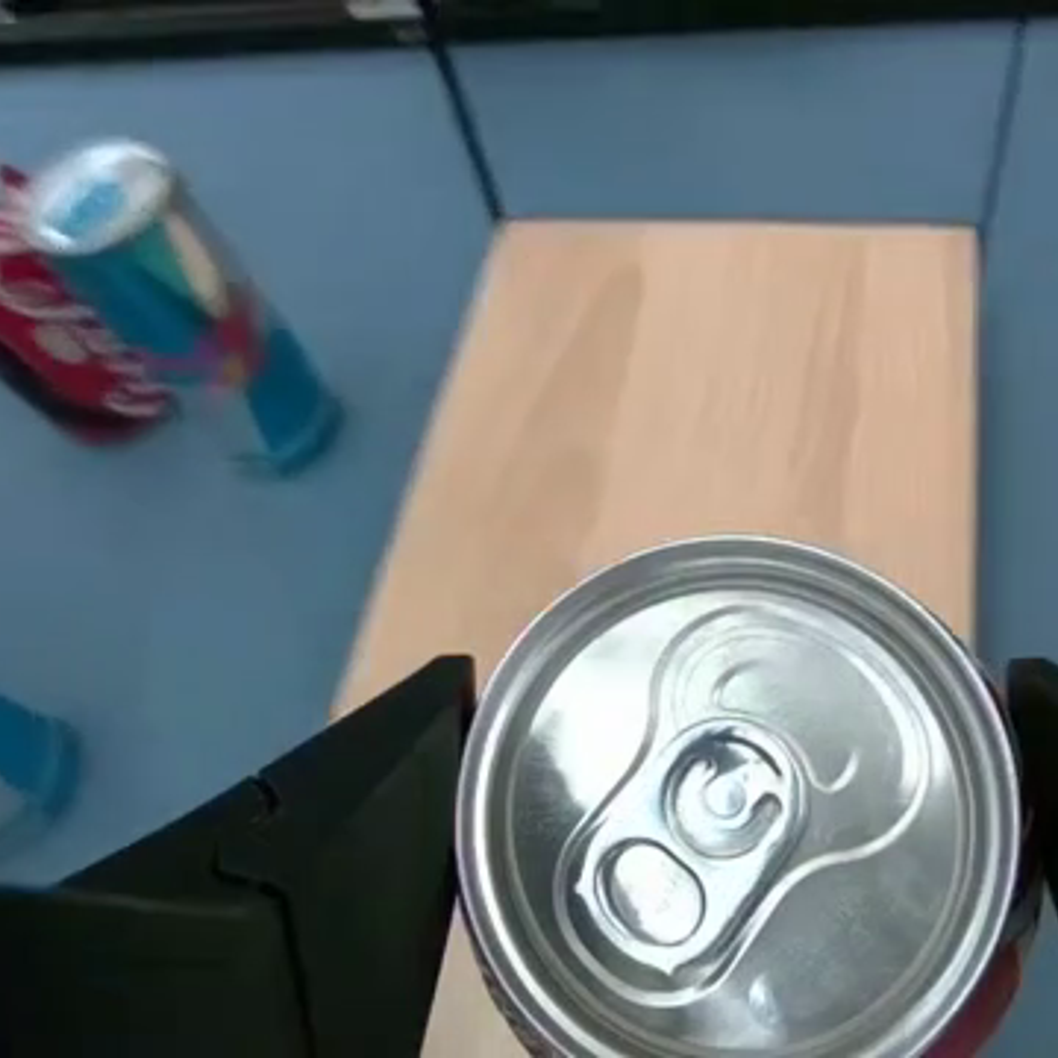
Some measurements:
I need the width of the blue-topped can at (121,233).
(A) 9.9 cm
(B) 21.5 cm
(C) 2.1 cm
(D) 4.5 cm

D

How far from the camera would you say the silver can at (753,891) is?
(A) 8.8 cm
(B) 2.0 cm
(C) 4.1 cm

A

